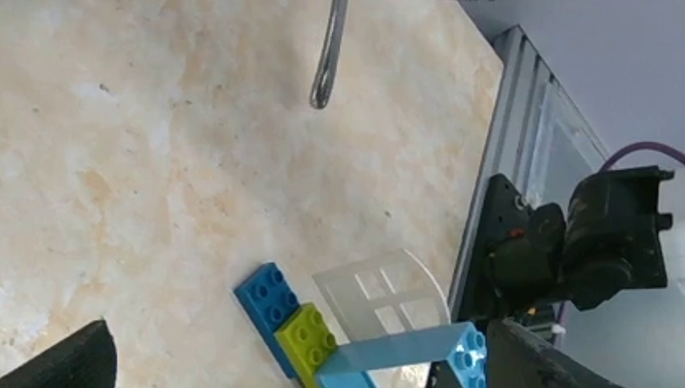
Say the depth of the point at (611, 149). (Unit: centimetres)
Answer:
About 88.9 centimetres.
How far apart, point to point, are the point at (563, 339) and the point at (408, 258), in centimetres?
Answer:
About 36.0 centimetres, straight-line.
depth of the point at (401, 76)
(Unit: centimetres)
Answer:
Estimated at 60.8 centimetres.
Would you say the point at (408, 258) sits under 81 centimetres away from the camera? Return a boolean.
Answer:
true
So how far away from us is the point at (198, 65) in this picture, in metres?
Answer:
That's 0.442 metres.
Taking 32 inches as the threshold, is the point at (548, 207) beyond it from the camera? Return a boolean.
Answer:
false
